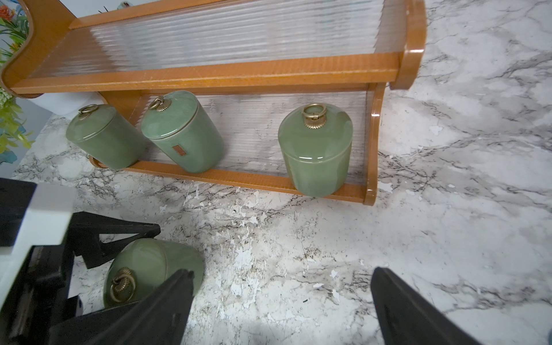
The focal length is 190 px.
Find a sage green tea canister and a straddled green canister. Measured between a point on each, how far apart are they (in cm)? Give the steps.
Sage green tea canister: pixel (315, 132), depth ≈ 18.4 cm
Straddled green canister: pixel (98, 131), depth ≈ 27.8 cm
Offset in the image plane ≈ 29.5 cm
Depth offset = 27.8 - 18.4 = 9.4 cm
Total distance = √(offset in the image plane² + depth offset²) = √(29.5² + 9.4²) = 31.0 cm
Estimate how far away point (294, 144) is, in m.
0.188
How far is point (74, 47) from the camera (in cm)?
27.8
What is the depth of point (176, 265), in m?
0.215
